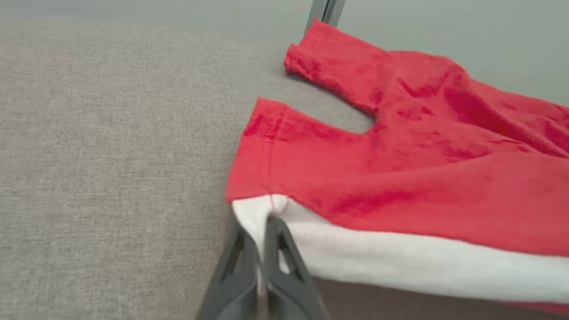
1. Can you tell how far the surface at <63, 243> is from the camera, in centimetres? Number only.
13.9
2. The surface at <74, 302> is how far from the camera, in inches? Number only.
4.8
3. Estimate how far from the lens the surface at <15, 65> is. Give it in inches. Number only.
9.3
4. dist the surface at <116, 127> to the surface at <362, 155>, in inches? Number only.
5.8
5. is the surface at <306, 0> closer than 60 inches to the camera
yes
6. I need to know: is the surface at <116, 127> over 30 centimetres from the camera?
no
